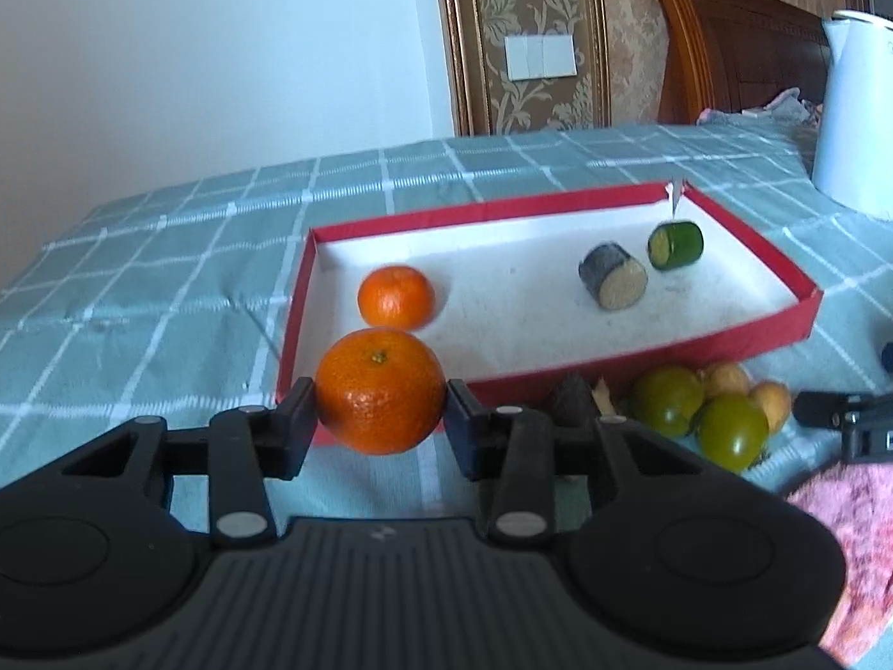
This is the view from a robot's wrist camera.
Depth-wise, the wooden headboard @ (741,45) or the orange @ (379,380): which comes first?
Options: the wooden headboard | the orange
Answer: the orange
What is the Euclidean distance between the wooden headboard @ (741,45) and the orange @ (379,380)?
Options: 0.713 meters | 0.496 meters | 1.474 meters | 1.025 meters
Answer: 1.474 meters
Give me the width of the orange @ (379,380), please.
Options: 0.105 meters | 0.038 meters | 0.063 meters | 0.173 meters
Answer: 0.038 meters
